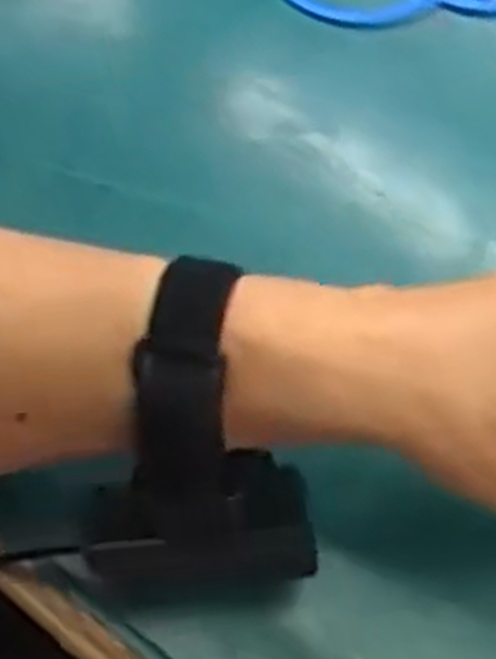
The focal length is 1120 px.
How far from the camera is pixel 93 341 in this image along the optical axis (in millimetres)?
318

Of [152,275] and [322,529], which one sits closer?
[152,275]

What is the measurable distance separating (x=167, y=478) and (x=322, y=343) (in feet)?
0.22

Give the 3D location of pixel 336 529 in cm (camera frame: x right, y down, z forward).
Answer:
(3.0, 7.0, 41.2)

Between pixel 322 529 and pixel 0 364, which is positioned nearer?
pixel 0 364

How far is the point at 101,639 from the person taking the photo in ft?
1.29

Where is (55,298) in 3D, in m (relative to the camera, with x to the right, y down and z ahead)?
(-0.056, -0.009, 0.323)

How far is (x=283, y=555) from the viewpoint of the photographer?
0.36 metres

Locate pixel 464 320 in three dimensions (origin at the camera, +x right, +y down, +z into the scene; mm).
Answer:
(59, -3, 316)

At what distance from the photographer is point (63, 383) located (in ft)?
1.06

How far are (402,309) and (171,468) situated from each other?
0.08 meters

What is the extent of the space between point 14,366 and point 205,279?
0.06 metres

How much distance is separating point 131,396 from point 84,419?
1.9 cm

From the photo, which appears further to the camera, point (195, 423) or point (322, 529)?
point (322, 529)

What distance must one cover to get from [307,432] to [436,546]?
0.387 ft

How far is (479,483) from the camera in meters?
0.32

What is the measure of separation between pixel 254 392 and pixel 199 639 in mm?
122

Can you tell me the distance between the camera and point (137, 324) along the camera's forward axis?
1.046ft

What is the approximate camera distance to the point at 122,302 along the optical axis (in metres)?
0.32

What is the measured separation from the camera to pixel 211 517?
34.7 cm

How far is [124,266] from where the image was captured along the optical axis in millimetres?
331
